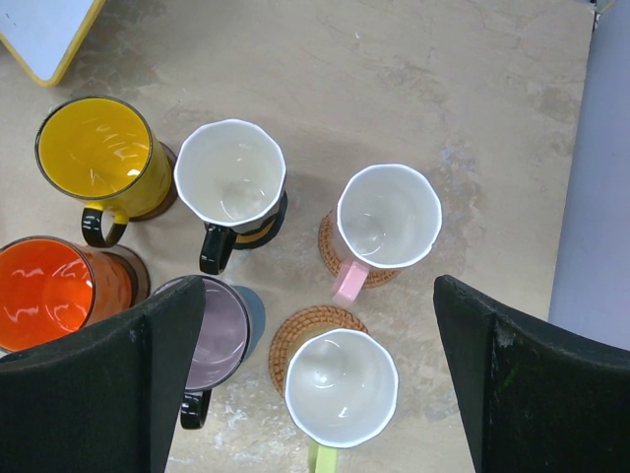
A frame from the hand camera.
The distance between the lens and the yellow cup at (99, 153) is 37 centimeters.
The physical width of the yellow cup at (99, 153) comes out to 8 centimeters.
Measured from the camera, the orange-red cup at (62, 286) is 35 centimeters away.
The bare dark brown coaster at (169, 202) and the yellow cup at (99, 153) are 8 centimeters apart.
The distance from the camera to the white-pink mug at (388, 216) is 38 centimeters.
